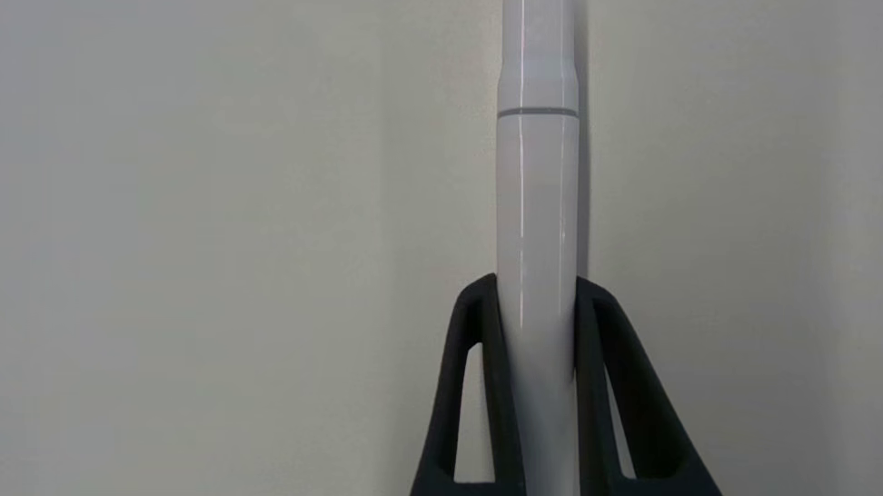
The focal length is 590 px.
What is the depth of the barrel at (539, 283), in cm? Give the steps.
Physical span ≈ 1.6 cm
Edges: (498, 283), (575, 283)
Apparent span = 575 - 498 = 77 px
Depth = focal length × physical span / apparent span = 590 × 1.6 / 77 = 12.3 cm
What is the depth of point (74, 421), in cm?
16.2
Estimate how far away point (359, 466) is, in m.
0.147
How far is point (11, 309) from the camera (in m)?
0.167
